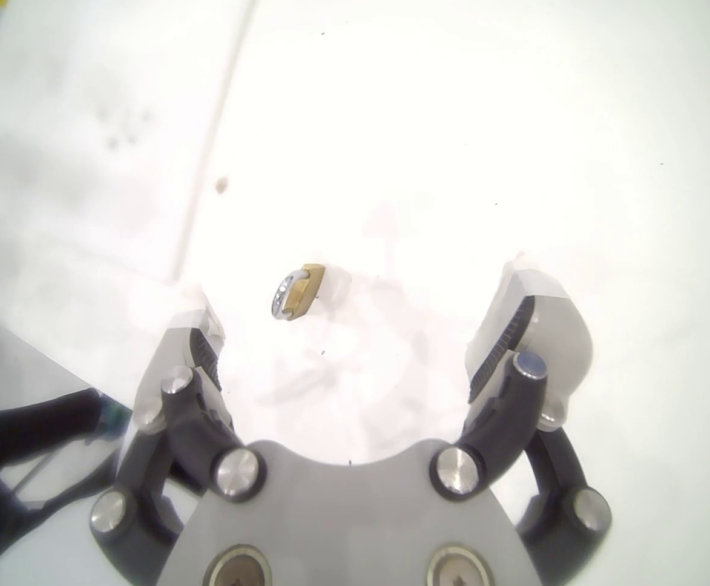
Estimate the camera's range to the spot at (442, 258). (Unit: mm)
224
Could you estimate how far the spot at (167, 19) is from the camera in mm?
244
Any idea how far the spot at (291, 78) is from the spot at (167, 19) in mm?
148
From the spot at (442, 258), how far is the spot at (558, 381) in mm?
158
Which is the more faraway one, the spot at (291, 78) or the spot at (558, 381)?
spot at (291, 78)
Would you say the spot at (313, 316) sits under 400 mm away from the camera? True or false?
True
